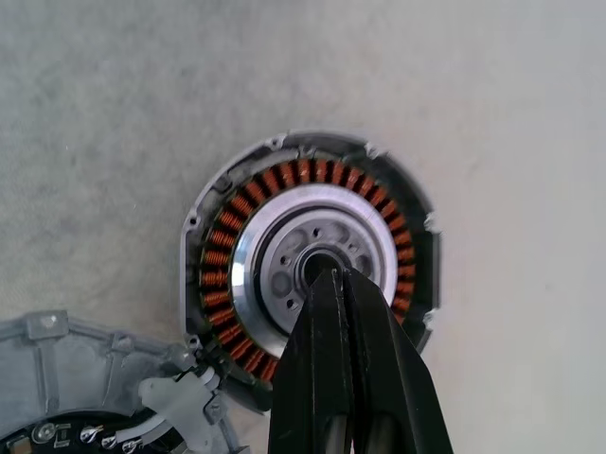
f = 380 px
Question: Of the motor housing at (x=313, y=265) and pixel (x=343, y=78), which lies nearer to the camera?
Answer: The motor housing at (x=313, y=265)

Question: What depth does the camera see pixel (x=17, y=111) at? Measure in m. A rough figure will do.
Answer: 0.11 metres

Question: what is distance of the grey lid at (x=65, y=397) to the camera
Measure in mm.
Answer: 100 millimetres

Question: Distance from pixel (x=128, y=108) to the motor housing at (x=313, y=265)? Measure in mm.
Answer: 80 millimetres

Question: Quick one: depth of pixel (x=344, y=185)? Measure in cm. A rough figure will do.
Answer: 12 centimetres

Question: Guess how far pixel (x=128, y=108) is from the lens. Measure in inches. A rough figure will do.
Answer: 5 inches

